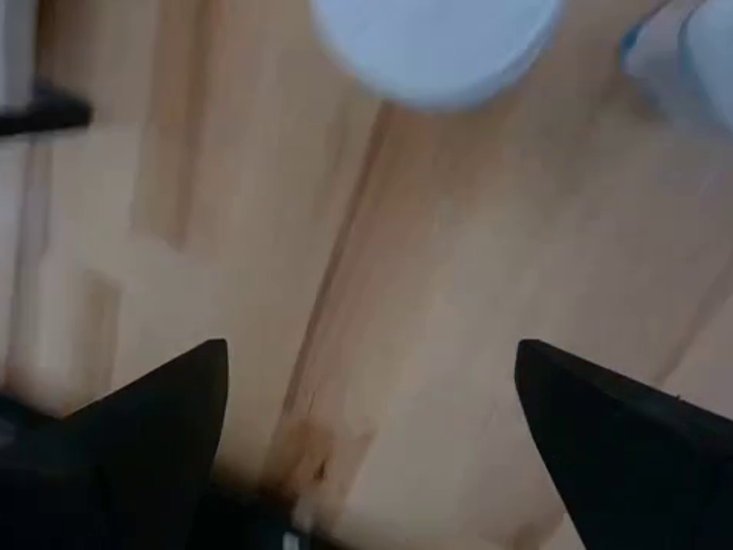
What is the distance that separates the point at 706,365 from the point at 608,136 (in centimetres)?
10.1

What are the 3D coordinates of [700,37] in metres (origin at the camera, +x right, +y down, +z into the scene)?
(0.074, -0.053, 0.114)

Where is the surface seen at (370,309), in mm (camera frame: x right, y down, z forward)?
(1, 15, 219)

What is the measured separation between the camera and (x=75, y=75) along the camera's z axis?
0.661 ft

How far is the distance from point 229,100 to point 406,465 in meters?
0.189

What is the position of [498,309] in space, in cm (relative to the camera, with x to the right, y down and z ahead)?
(5.4, 1.4, 20.9)

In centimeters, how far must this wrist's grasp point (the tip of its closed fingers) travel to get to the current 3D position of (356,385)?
12.9

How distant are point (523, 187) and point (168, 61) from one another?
0.484ft

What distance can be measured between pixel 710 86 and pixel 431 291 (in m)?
0.121

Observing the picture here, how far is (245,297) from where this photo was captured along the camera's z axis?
22.7 centimetres

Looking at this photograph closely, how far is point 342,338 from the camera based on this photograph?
0.227 metres

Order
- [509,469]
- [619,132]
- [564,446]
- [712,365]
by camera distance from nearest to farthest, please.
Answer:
[564,446] → [619,132] → [712,365] → [509,469]

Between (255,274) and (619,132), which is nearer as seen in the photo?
(619,132)

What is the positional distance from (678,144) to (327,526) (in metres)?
0.244

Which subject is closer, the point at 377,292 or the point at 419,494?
the point at 377,292

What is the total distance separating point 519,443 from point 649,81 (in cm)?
15.8

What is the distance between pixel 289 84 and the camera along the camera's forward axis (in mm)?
189

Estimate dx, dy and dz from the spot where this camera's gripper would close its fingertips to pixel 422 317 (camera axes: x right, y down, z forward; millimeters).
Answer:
(21, -2, 106)

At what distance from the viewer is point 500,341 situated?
0.214 metres

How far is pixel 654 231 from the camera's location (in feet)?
0.615

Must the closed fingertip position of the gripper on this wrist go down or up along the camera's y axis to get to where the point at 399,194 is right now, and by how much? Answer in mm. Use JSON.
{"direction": "up", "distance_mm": 52}

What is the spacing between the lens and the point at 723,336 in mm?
198

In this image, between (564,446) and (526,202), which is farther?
(526,202)

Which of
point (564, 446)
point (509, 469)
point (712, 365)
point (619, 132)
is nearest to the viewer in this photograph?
point (564, 446)

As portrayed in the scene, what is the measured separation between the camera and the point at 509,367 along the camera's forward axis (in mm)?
218

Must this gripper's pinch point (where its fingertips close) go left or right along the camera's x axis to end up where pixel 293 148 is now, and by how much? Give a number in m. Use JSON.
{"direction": "left", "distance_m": 0.032}

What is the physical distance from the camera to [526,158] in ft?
0.608
